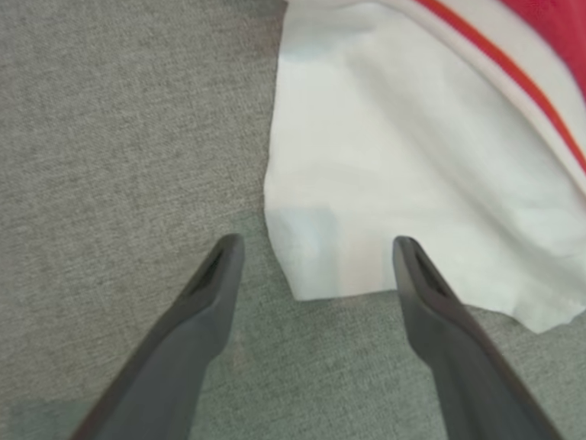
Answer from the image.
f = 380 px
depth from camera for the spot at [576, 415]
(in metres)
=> 0.143 metres.
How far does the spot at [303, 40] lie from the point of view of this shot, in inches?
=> 5.0 inches.
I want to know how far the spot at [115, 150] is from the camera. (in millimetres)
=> 122 millimetres.
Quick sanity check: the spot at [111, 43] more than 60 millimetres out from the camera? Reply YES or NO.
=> YES.
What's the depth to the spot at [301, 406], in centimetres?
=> 12.4 centimetres.
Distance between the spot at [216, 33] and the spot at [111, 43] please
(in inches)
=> 1.4 inches.
